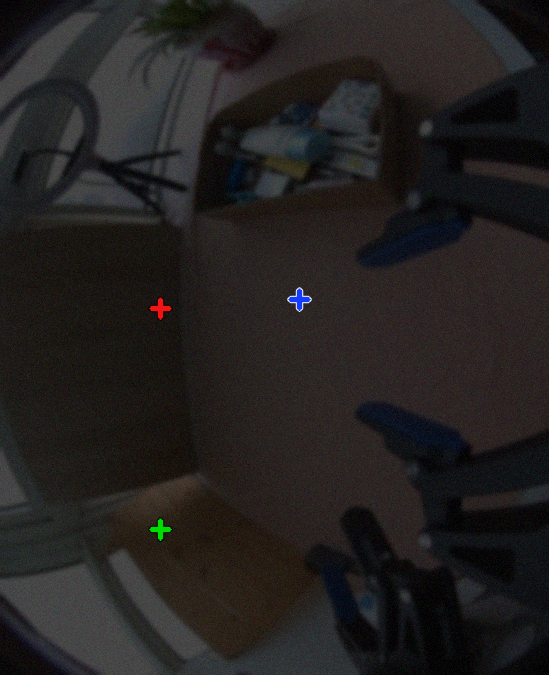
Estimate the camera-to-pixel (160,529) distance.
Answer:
15.7 in
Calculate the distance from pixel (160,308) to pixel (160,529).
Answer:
19.1 in
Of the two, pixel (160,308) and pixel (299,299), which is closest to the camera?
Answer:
pixel (299,299)
